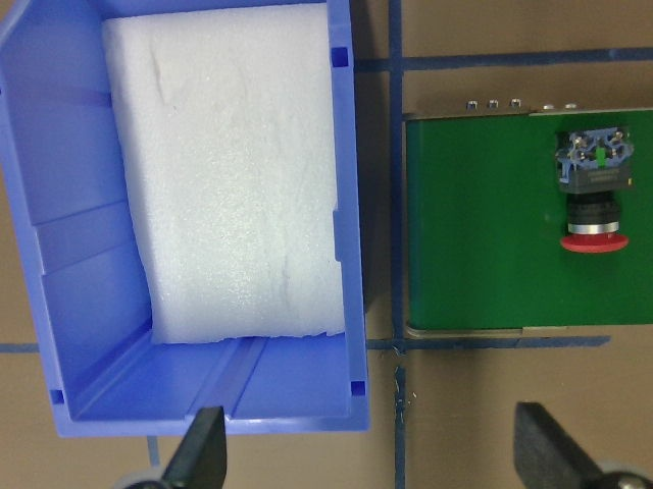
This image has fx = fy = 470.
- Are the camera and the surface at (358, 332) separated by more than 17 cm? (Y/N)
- Y.
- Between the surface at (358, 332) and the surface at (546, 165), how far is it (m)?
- 0.170 m.
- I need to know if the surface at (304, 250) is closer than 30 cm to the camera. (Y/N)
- N.
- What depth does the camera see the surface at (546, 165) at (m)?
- 0.317 m.
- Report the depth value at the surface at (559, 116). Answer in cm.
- 31.0 cm.
